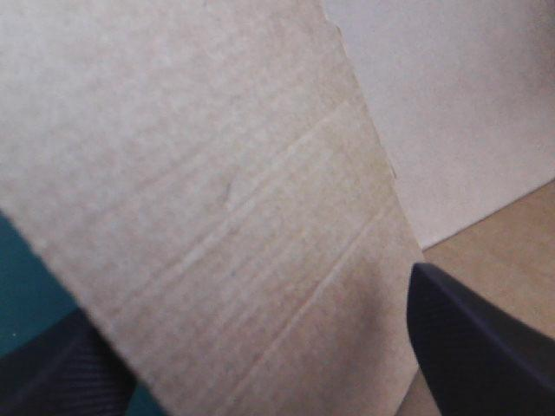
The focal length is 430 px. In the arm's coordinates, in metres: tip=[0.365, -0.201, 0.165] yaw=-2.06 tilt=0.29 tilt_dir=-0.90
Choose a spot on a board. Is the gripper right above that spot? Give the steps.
Board: pixel (226, 199)
Spot straight below the gripper: (279, 299)
Error right in the picture: about -0.014 m
Error up in the picture: about 0.031 m
Picture right, in the arm's axes = (cos(yaw), sin(yaw)) = (cos(-2.06), sin(-2.06)) = (-0.470, -0.883)
Picture up, in the arm's axes = (-sin(yaw), cos(yaw)) = (0.883, -0.470)
Move = error right * picture right + error up * picture up = -0.014 * (-0.470, -0.883) + 0.031 * (0.883, -0.470) = (0.034, -0.002) m
Goal = tip + move = (0.365, -0.201) + (0.034, -0.002) = (0.399, -0.203) m
Distance to move = sqrt(0.034^2 + (-0.002)^2) = 0.034 m
Lined up (within 0.02 m)? 0.034 >= 0.02, so no
